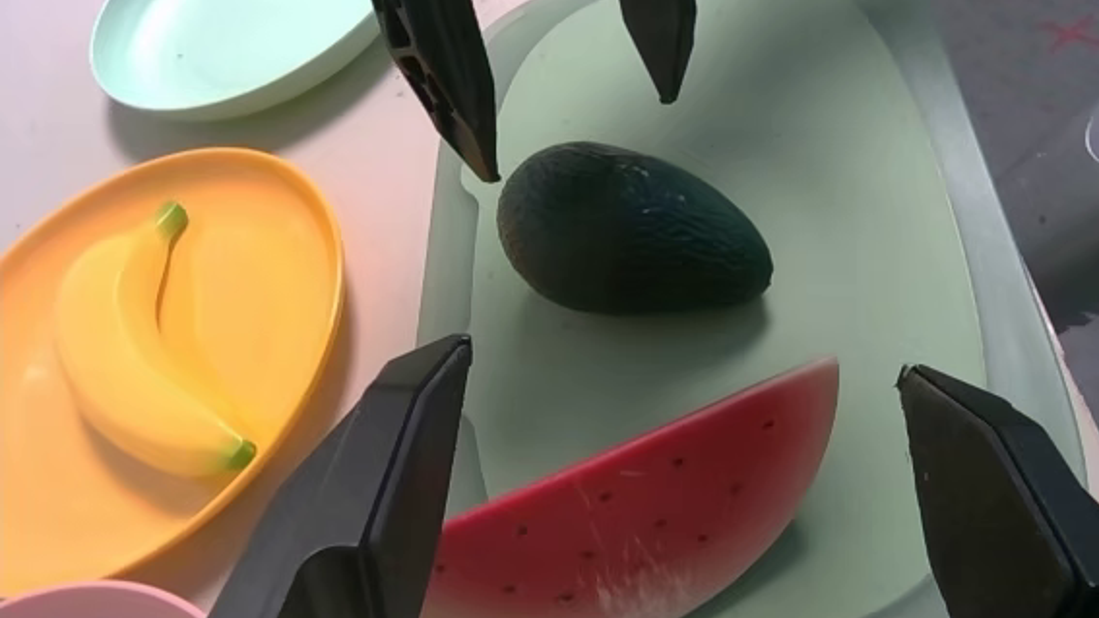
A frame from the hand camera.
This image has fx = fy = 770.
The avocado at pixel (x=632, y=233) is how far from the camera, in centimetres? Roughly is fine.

Approximately 24 centimetres.

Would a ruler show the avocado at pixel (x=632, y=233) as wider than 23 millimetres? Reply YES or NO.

YES

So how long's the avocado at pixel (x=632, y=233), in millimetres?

Approximately 93 millimetres.

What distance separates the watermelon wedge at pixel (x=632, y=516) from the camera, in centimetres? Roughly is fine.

I'd say 19 centimetres.

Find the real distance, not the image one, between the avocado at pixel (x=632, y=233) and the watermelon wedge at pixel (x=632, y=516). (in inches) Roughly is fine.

They're about 4 inches apart.

